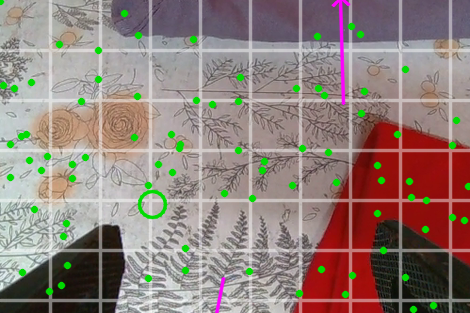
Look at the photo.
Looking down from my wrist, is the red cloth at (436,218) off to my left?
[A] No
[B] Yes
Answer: A
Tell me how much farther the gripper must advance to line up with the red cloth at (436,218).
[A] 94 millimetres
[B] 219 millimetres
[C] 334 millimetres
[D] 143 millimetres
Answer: A
